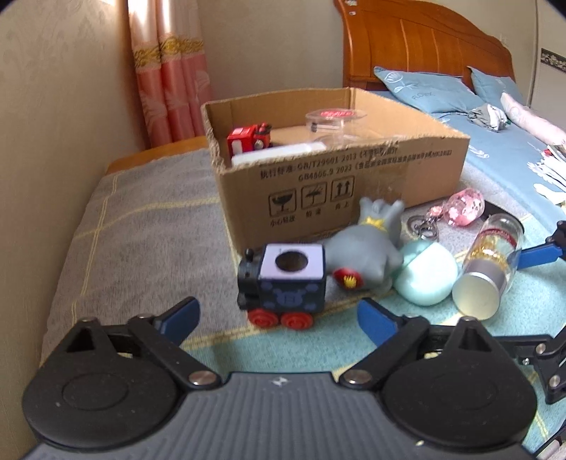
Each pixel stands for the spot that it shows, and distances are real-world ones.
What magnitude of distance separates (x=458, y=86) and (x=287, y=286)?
1650 millimetres

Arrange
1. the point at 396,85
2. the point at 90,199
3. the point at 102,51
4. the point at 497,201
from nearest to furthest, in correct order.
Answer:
the point at 497,201
the point at 90,199
the point at 102,51
the point at 396,85

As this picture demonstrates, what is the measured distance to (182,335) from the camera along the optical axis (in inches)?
4.50

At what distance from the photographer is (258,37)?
1.03 meters

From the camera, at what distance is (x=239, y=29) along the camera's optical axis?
98.2 cm

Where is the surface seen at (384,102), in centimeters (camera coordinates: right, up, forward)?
(15.2, 19.6, 32.5)

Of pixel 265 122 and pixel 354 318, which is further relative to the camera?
pixel 265 122

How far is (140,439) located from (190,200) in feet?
0.83

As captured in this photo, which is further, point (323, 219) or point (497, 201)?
point (497, 201)

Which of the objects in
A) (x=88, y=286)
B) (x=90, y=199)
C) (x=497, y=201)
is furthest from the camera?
(x=90, y=199)

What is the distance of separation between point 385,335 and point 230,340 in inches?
3.80

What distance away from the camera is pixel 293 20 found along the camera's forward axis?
100.5 centimetres

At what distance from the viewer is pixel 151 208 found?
26.0 centimetres

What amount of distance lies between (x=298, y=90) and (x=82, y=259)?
37.2 centimetres

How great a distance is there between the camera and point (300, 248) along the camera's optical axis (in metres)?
0.15

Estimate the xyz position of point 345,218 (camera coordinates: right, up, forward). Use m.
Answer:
(0.056, 0.016, 0.217)

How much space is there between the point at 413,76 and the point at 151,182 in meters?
1.36

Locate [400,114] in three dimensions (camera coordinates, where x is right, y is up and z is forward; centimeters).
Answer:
(16.3, 16.5, 30.1)

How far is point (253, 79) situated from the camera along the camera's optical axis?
1175 mm

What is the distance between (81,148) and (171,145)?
0.16m

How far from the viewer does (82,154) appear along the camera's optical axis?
0.30 metres

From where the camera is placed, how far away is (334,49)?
1144 millimetres

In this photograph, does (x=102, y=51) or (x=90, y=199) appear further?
(x=102, y=51)
